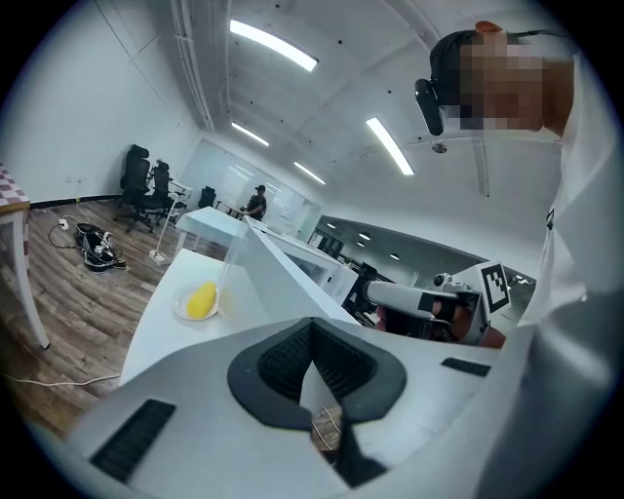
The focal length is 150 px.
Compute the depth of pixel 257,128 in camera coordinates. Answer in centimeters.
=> Pixel 257,128 sits about 408.4 cm away.
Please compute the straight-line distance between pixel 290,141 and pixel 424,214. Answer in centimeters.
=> 467.9 cm
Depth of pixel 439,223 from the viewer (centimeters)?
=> Estimated at 261.0 cm.
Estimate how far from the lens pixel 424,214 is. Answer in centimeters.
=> Roughly 290.6 cm from the viewpoint.
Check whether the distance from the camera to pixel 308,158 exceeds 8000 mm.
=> no
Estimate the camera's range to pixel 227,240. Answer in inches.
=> Its depth is about 47.0 in.
